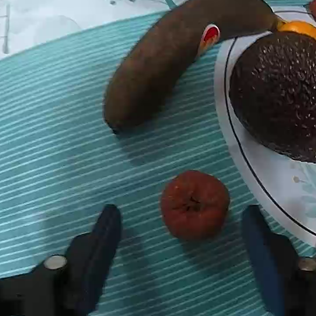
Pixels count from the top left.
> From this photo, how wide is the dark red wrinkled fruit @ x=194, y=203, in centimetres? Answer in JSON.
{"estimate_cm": 3}
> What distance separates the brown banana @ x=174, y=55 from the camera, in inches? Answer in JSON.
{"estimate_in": 5}
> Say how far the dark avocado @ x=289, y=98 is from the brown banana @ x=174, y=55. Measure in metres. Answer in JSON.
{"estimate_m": 0.06}
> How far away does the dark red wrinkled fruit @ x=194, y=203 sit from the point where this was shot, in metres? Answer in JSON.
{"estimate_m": 0.11}
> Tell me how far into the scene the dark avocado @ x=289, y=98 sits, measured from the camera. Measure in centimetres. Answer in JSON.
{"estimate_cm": 11}
